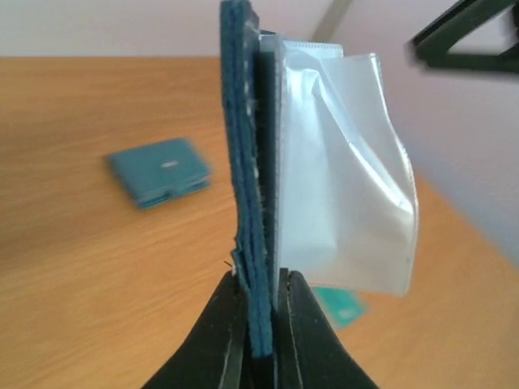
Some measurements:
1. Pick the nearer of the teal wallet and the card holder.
card holder
